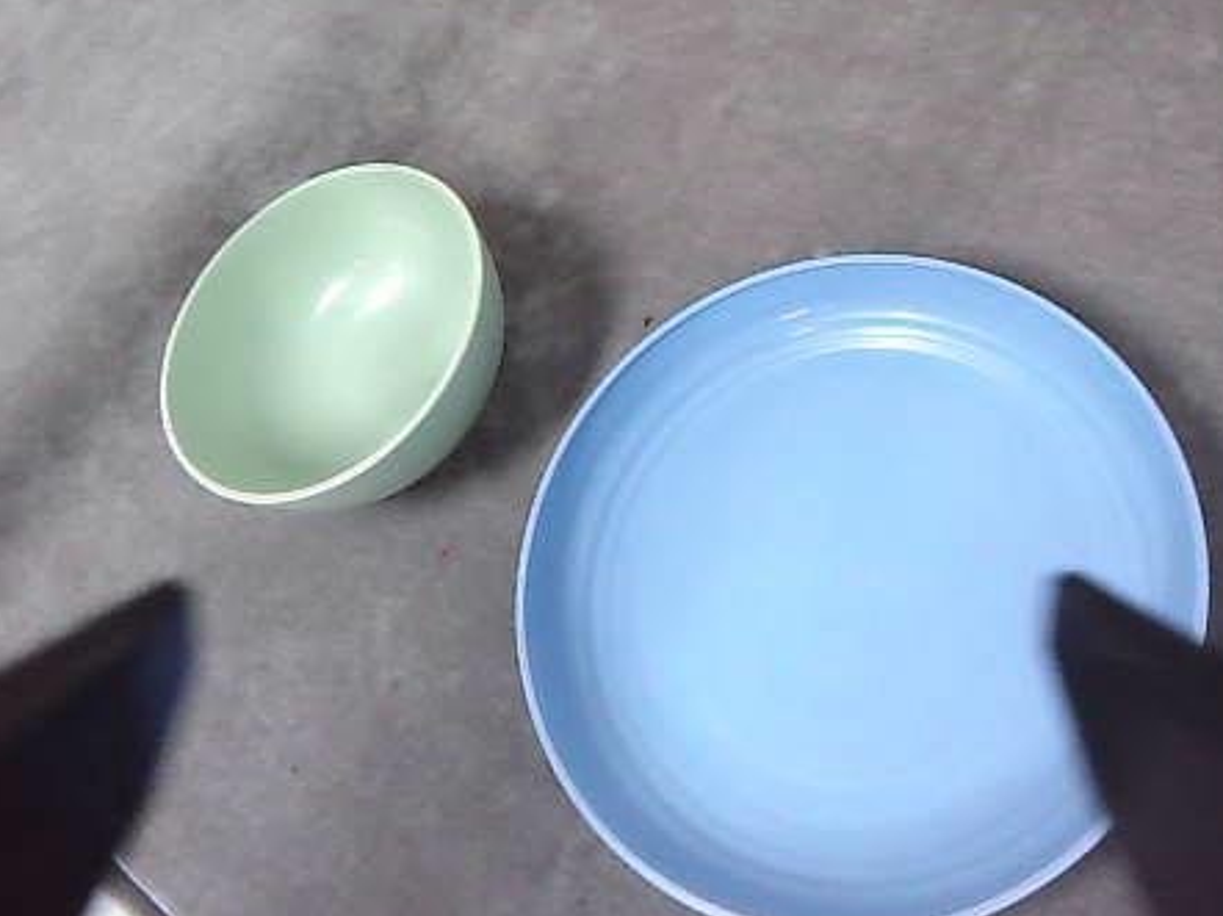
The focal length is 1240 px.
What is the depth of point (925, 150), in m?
0.442
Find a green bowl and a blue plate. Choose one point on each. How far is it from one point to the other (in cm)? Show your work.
Green bowl: at (330, 363), depth ≈ 50.4 cm
Blue plate: at (809, 516), depth ≈ 38.9 cm
Offset across the image ≈ 18.1 cm
Depth offset = 50.4 - 38.9 = 11.5 cm
Distance = sqrt(offset across the image^2 + depth offset^2) = sqrt(18.1^2 + 11.5^2) = 21.4 cm
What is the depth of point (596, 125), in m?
0.515
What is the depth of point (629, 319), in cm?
46.2
